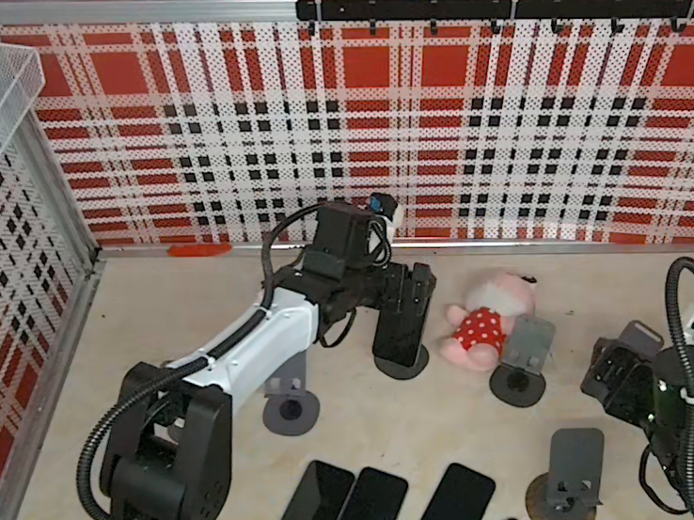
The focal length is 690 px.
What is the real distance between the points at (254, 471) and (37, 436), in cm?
33.9
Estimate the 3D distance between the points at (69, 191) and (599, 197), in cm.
91.5
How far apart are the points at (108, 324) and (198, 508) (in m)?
0.657
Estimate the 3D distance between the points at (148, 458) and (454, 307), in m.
0.633
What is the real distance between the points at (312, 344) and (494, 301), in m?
0.444
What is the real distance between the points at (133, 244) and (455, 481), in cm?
74.5
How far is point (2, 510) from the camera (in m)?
0.977
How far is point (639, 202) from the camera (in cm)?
122.1
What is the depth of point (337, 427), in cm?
101.4
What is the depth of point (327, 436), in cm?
99.3
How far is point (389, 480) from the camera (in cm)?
95.1
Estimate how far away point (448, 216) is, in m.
1.267
